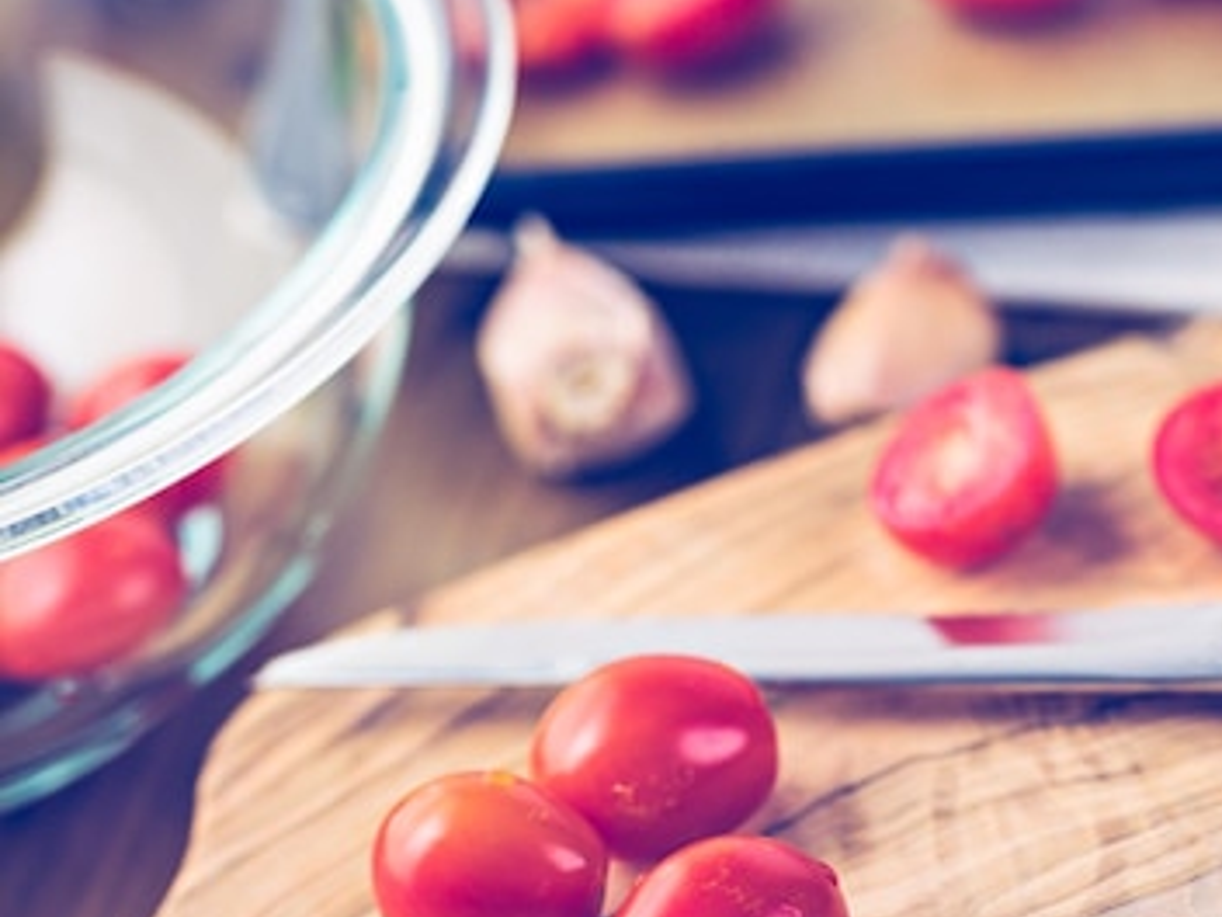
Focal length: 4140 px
**Question:** What does the garlic clove at pixel <578, 359> measure across? No need to be exact. Tell me briefly.
**Answer:** The width across the garlic clove at pixel <578, 359> works out to 3 centimeters.

**Question:** distance from camera to the garlic clove at pixel <578, 359>? No need to be exact. Tell me briefly.
**Answer:** From the viewpoint of this photo, the garlic clove at pixel <578, 359> is 58 centimeters away.

